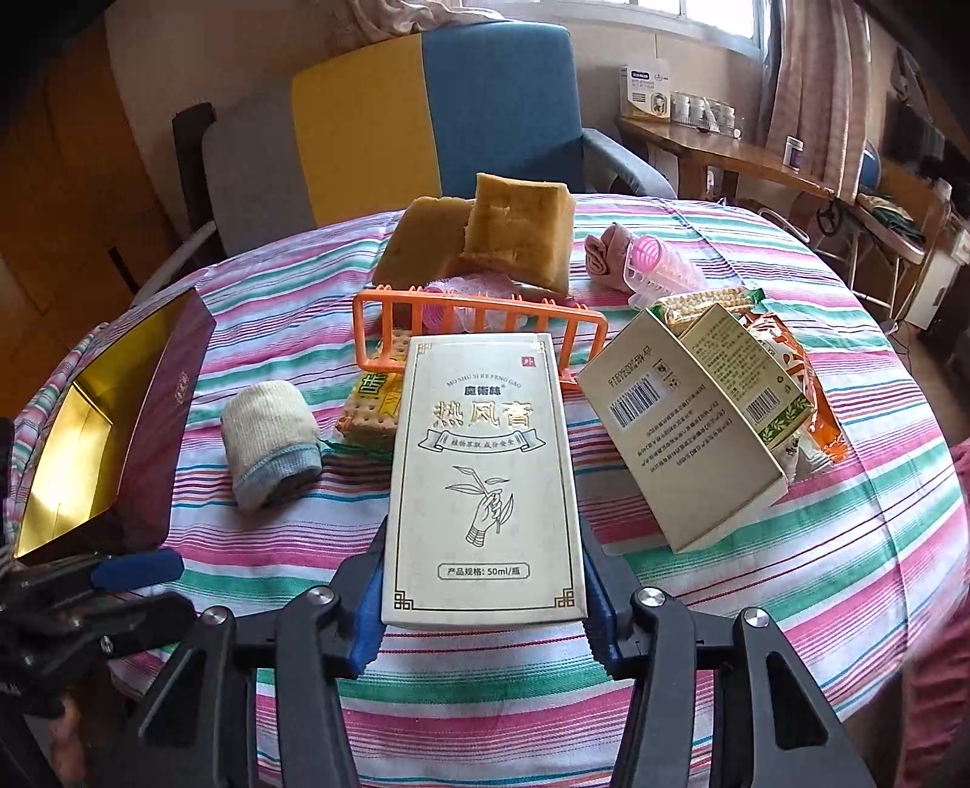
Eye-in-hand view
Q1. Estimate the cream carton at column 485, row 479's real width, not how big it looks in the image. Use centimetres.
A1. 4.9

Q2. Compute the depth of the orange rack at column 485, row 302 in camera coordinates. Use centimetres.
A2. 18.1

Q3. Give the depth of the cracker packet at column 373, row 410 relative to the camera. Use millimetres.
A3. 198

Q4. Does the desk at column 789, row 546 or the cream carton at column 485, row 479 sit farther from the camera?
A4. desk

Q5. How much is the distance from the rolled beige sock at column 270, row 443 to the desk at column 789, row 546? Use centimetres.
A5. 27.5

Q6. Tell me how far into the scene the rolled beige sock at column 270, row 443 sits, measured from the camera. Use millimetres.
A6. 173

